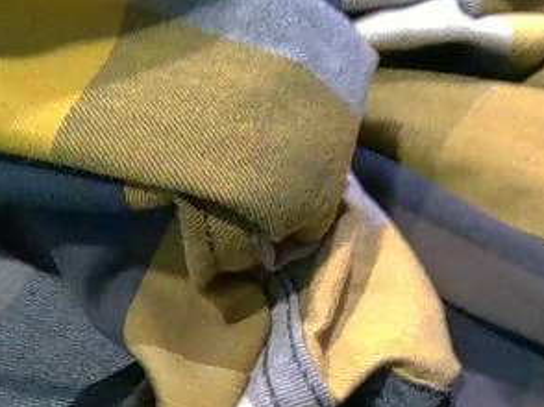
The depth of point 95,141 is 86 mm.
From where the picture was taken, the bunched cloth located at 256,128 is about 88 mm away.
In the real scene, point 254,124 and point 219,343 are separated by 30 mm, point to point.
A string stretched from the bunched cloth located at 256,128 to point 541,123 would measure 47 mm.
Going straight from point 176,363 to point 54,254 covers 23 mm.
